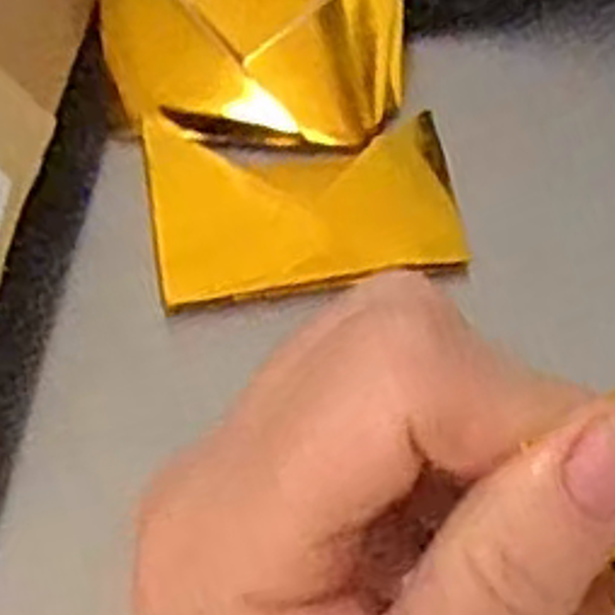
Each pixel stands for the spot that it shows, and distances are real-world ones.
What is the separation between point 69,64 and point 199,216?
73mm

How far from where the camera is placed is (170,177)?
457 millimetres

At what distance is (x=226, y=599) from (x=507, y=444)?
1.77 inches

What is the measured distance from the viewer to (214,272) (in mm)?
441

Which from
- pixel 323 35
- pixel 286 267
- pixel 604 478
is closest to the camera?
pixel 604 478

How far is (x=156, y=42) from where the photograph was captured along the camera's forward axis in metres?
0.46

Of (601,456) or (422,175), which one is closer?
(601,456)

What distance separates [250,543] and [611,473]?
0.166ft

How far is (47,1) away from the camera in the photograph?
466mm

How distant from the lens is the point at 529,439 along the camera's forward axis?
0.18m

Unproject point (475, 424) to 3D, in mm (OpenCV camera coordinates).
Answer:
(23, 16, 183)

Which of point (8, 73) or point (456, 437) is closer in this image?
point (456, 437)

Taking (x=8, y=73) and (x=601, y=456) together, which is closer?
(x=601, y=456)

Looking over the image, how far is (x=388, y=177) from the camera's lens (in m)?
0.46

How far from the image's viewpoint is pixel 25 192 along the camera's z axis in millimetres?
438

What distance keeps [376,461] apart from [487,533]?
0.02 m

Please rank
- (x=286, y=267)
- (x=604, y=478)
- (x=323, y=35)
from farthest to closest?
1. (x=323, y=35)
2. (x=286, y=267)
3. (x=604, y=478)

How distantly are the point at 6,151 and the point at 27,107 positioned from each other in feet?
0.07

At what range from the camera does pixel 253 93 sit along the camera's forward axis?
470 millimetres

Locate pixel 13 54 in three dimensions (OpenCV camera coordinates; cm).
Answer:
(-9.4, -8.1, 44.9)

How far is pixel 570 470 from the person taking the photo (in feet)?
0.60

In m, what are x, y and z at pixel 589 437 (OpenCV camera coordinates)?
(0.038, 0.018, 0.183)

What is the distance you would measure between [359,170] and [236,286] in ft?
0.19
